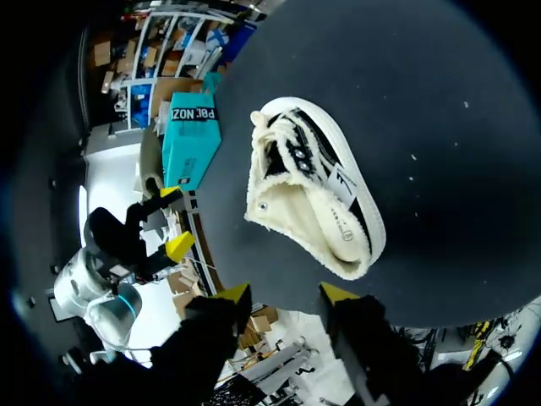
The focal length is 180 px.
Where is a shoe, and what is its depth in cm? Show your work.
Location: (313, 204)
Edges: (248, 220), (359, 169)
Span in the image = sqrt((359 - 248)^2 + (220 - 169)^2) = 122 px
True span ≈ 14.2 cm
Distance = focal length * true span / span in the image = 180 * 14.2 / 122 = 21.0 cm
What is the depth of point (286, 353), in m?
1.463
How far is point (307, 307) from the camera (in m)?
0.316
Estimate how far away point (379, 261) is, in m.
0.194
